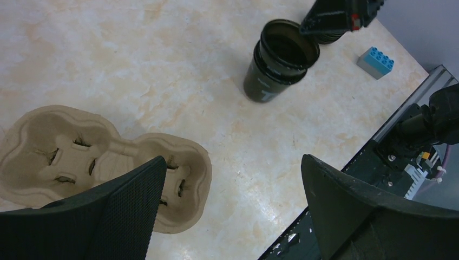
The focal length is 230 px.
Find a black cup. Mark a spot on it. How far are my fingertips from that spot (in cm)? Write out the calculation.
Where the fingertips would meet: at (233, 160), depth ≈ 14.9 cm
Black cup: at (287, 51), depth ≈ 37.1 cm
Ahead = object depth - fingertip depth = 37.1 - 14.9 = 22.2 cm
Right of the fingertips ≈ 8.6 cm
Down from the fingertips ≈ -14.4 cm
Distance = sqrt(ahead^2 + right^2 + down^2) = sqrt(22.2^2 + 8.6^2 + (-14.4)^2) = 27.8 cm
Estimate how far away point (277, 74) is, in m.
0.338
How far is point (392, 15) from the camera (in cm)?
66.0
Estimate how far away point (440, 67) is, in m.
0.644
